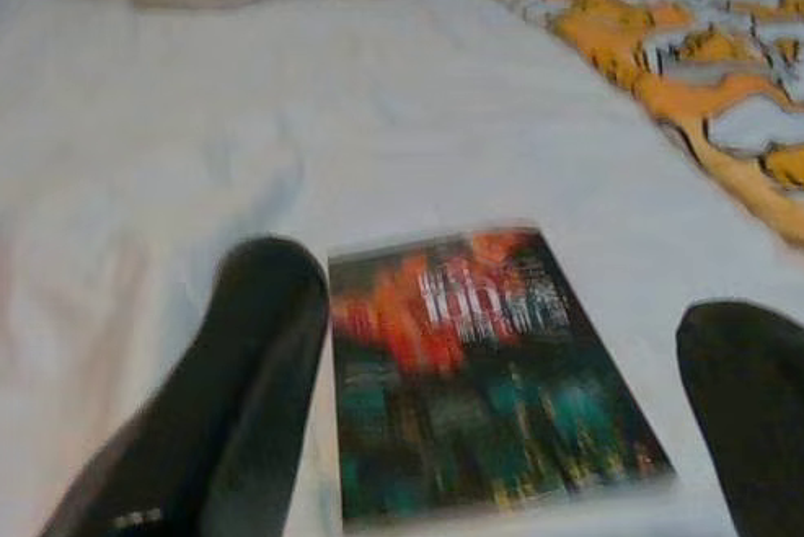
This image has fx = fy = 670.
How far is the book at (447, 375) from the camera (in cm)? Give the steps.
True size ≈ 13.7 cm
Edges: (337, 393), (608, 351)
Size in pixels = sqrt((608 - 337)^2 + (393 - 351)^2) = 274 px
Distance = focal length * true size / size in pixels = 670 * 13.7 / 274 = 33.5 cm
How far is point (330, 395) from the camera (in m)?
0.325
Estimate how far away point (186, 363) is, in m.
0.071
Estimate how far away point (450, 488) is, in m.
0.277
